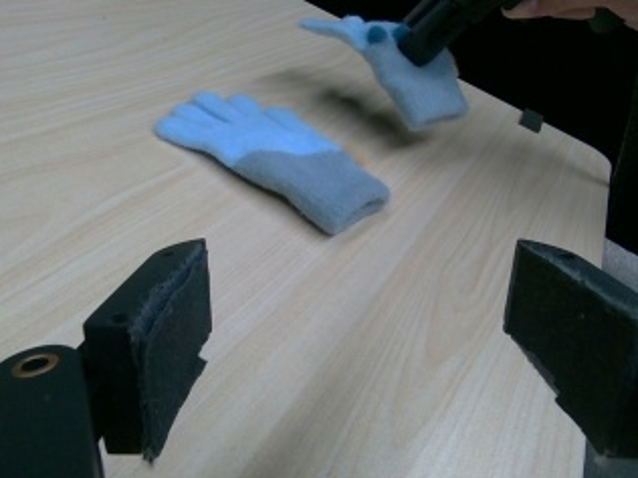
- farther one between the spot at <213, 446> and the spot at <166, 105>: The spot at <166, 105>
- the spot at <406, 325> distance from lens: 19.7 centimetres
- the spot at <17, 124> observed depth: 22.2 centimetres
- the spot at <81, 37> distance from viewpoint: 30.2 centimetres
